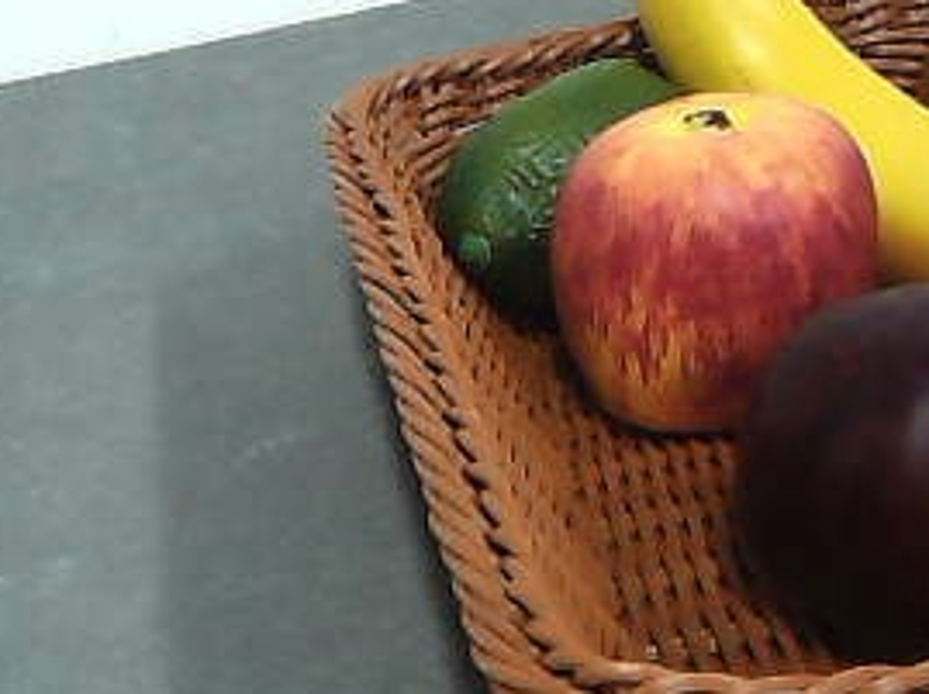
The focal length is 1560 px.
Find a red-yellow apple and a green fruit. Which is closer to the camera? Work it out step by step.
Red-yellow apple: at (716, 212), depth ≈ 31.5 cm
Green fruit: at (509, 164), depth ≈ 38.3 cm
Compare the depths: 31.5 < 38.3
Closer to the camera: red-yellow apple
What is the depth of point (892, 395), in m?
0.254
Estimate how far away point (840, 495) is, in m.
0.256
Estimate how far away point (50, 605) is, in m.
0.361
